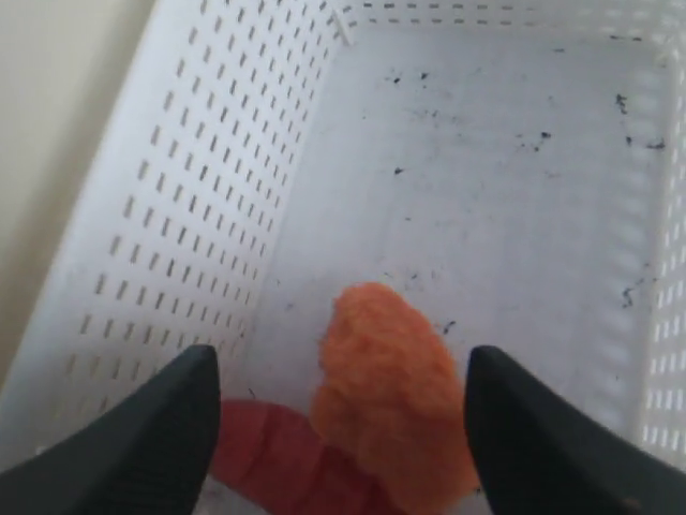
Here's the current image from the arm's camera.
Depth estimate for the surface at (34, 302), please. Tell me briefly. Answer: Estimated at 155 mm.
From where this photo was taken, how far away is the surface at (411, 275)? Answer in a sentence. Answer: The surface at (411, 275) sits about 185 mm away.
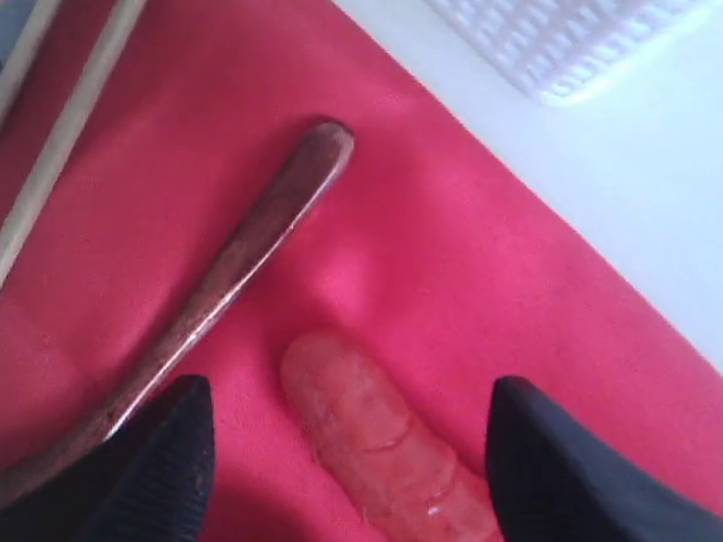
Depth estimate for the surface at (550, 274), please. Tell me briefly. Answer: Estimated at 174 mm.
From where this photo was taken, how far away is the surface at (230, 64)? Answer in a sentence. Answer: The surface at (230, 64) sits about 180 mm away.
